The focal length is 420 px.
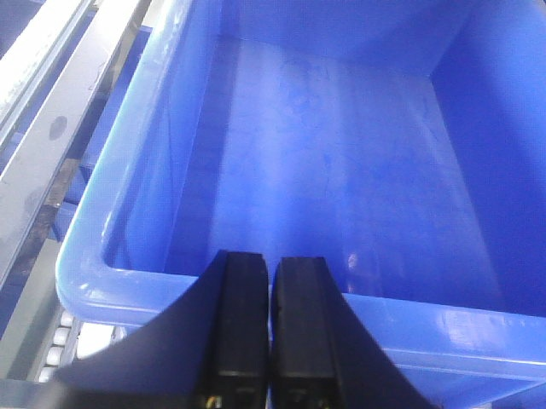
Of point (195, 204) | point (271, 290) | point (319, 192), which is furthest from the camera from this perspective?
point (319, 192)

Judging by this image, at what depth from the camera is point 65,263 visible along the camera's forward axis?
164mm

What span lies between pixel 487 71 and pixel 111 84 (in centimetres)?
41.8

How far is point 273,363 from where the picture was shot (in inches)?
3.15

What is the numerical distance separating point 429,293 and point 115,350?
360 mm

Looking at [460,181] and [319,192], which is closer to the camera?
[319,192]

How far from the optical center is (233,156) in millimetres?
440

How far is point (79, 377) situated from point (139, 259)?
187 mm

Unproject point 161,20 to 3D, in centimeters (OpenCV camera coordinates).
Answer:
(-6.8, -11.1, 28.4)

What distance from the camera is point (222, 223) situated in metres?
0.384

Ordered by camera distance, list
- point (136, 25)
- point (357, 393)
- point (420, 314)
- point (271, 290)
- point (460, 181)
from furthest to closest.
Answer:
point (136, 25) → point (460, 181) → point (420, 314) → point (271, 290) → point (357, 393)

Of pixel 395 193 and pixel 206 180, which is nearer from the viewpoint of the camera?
pixel 206 180

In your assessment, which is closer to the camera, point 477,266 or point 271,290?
point 271,290

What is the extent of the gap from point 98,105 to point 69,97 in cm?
2.7

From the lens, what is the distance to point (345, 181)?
44.7 cm

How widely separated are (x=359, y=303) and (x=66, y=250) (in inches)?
4.78

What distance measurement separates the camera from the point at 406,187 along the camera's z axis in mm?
457

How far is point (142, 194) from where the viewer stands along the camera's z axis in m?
0.226

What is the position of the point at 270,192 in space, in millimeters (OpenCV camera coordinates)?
(7, 8, 417)

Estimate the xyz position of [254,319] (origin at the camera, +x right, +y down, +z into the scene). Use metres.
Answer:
(-0.002, 0.028, 0.089)

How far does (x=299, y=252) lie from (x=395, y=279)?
89 millimetres

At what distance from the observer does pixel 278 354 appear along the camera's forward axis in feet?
0.261

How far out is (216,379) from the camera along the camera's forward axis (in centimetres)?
7.3
